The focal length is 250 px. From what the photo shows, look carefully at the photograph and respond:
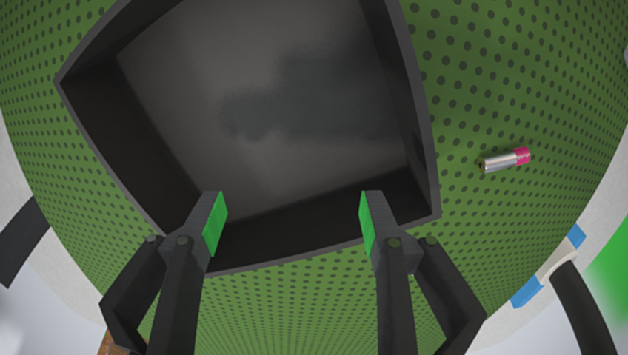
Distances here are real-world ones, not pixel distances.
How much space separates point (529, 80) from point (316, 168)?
18.1 centimetres

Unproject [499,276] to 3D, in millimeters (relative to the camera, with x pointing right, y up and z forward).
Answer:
(273, -146, 286)

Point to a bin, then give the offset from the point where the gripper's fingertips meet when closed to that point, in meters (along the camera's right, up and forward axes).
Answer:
(258, 119), offset (-0.025, 0.049, 0.036)

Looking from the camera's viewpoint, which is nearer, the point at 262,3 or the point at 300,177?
the point at 262,3

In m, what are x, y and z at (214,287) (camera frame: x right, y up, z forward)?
(-0.123, -0.135, 0.277)

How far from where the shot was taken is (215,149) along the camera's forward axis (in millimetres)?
168

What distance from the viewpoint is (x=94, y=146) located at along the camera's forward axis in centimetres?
10.9

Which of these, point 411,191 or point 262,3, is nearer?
point 262,3

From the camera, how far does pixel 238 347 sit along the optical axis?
421 millimetres

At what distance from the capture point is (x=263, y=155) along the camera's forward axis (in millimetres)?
171

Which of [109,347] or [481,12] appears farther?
[109,347]

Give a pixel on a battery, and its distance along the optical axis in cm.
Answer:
(503, 160), 16.1 cm

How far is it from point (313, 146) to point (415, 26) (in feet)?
0.332

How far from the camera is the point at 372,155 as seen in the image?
6.76 inches

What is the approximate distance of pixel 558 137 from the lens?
0.526 ft

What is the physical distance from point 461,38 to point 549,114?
11.9 centimetres

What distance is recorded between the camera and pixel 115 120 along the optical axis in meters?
0.128

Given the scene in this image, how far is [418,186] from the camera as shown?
0.160m

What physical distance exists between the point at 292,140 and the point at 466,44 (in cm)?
13.3
